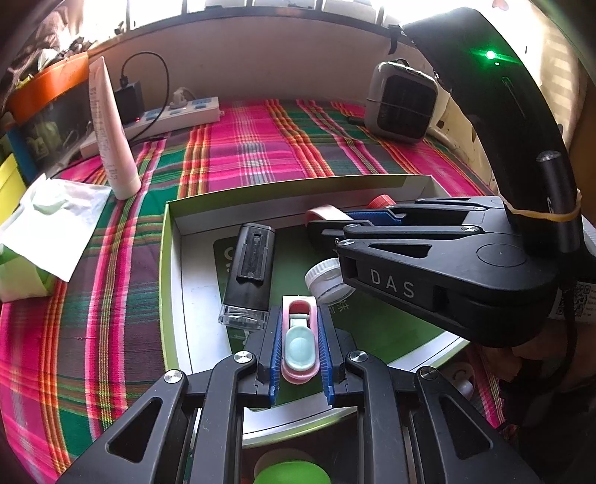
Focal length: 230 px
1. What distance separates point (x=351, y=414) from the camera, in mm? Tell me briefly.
Point (x=351, y=414) has a depth from the camera of 76 millimeters.
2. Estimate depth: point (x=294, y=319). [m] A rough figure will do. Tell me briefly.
Measured from the camera, point (x=294, y=319) is 0.11 meters away.
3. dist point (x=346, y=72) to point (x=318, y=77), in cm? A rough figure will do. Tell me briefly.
Going straight from point (x=346, y=72) to point (x=318, y=77) covers 6 centimeters.
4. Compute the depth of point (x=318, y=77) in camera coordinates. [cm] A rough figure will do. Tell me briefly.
Relative to the camera, point (x=318, y=77) sits at a depth of 39 centimeters.
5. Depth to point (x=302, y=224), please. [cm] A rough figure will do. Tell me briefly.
The z-distance from the camera to point (x=302, y=224) is 18 centimeters.
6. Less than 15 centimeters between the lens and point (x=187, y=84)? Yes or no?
no
